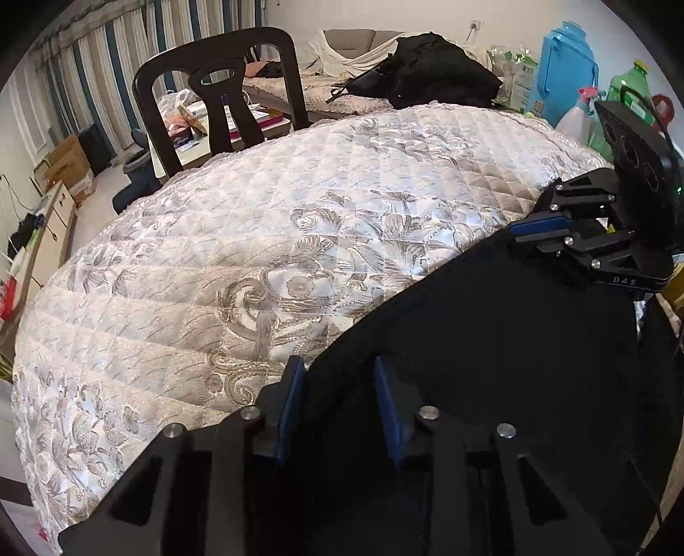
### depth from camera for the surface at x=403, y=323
12.8 centimetres from the camera.

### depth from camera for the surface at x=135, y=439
9.5 centimetres from the camera.

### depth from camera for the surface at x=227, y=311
13.9 centimetres from the camera.

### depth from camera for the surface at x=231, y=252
16.3 centimetres from the camera.

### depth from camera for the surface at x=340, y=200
19.0 centimetres from the camera.

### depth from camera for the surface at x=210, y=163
23.6 centimetres from the camera.

